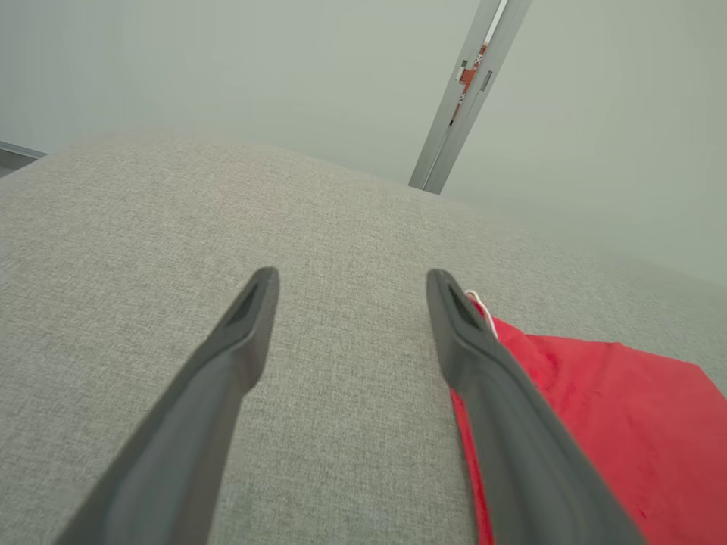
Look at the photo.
the spot at pixel (530, 220) vs the garment at pixel (614, 431) nearer camera: The garment at pixel (614, 431)
depth of the spot at pixel (351, 306): 9.9 in
farther from viewpoint the spot at pixel (605, 446) vs the spot at pixel (527, 100): The spot at pixel (527, 100)
depth at the spot at pixel (560, 109): 27.2 in
the spot at pixel (351, 306) to the garment at pixel (614, 431) dist: 7.0 in
lens-to-spot at pixel (494, 421) distance: 2.7 in
measured depth of the spot at pixel (205, 484): 2.5 in
